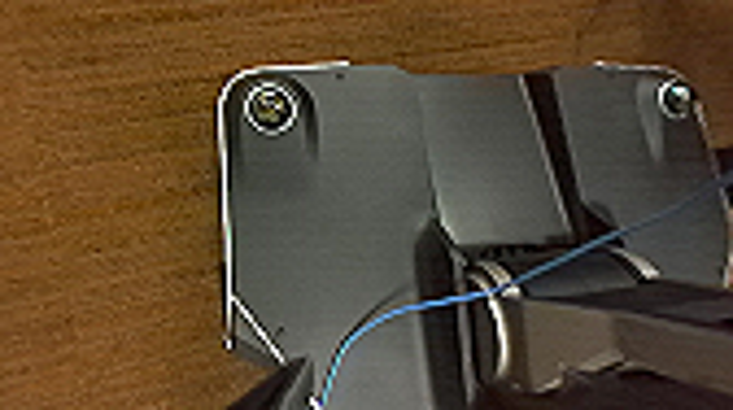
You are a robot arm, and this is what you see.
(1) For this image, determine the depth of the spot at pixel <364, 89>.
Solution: 46.4 cm.
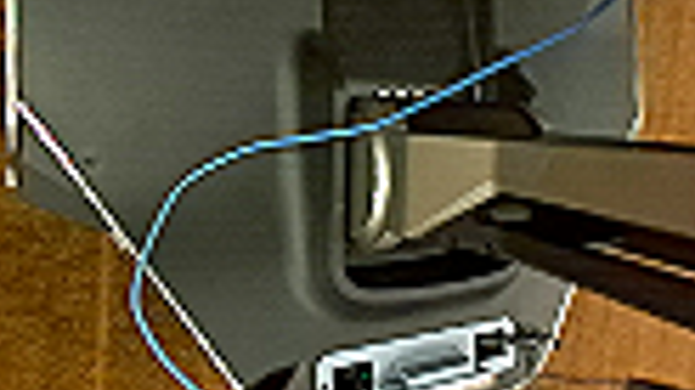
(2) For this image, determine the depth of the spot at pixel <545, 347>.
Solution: 56.5 cm.
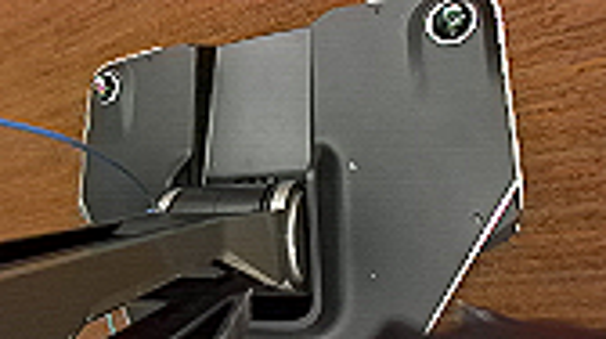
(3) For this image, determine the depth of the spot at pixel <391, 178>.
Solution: 39.6 cm.
